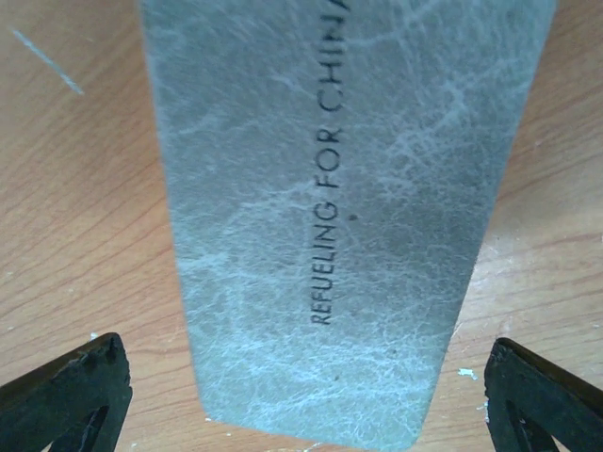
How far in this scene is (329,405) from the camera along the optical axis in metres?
0.098

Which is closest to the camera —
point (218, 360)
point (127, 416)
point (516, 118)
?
point (516, 118)

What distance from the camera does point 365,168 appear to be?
0.066 meters

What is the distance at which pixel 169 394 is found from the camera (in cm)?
16.8

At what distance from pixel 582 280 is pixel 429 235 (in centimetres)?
7.0

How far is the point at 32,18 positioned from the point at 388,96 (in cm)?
10.2

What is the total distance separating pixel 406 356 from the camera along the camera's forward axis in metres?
0.085

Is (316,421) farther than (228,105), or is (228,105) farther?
(316,421)

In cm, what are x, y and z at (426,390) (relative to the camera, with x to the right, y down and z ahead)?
(3.1, 4.1, 9.0)

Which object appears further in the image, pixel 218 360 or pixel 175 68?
pixel 218 360

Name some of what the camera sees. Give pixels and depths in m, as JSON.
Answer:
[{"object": "grey case", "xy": [339, 188], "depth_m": 0.069}]

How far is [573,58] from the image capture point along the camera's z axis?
0.270 ft

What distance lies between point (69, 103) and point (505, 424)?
5.75 inches

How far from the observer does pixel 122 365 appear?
9.3 cm

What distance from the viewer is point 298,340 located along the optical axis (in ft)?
0.291

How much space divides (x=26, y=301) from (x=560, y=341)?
0.204 meters

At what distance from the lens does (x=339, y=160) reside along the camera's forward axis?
0.066 m

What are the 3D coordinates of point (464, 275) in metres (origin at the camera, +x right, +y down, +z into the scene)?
(0.033, 0.010, 0.073)
